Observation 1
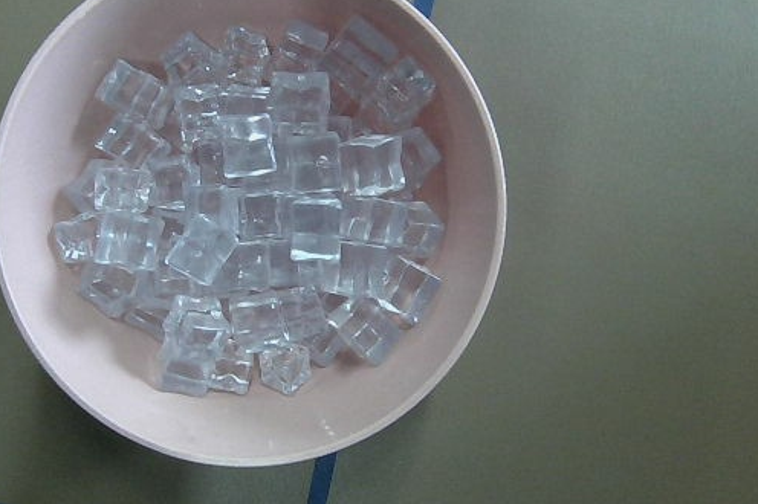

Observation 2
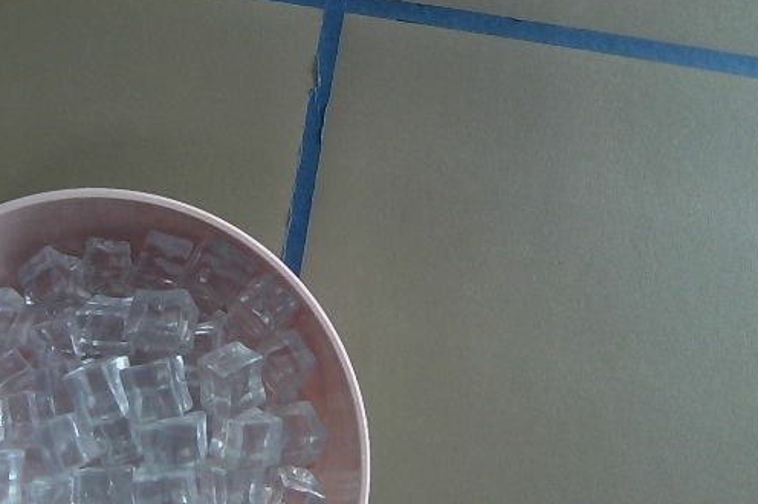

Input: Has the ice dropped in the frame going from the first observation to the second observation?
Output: Yes.
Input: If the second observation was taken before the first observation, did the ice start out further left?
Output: Yes.
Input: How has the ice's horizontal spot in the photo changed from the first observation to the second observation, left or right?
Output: Left.
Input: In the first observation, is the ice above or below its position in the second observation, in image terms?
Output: Above.
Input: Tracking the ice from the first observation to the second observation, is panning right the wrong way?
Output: Yes.
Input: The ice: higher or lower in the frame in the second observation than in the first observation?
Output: Lower.
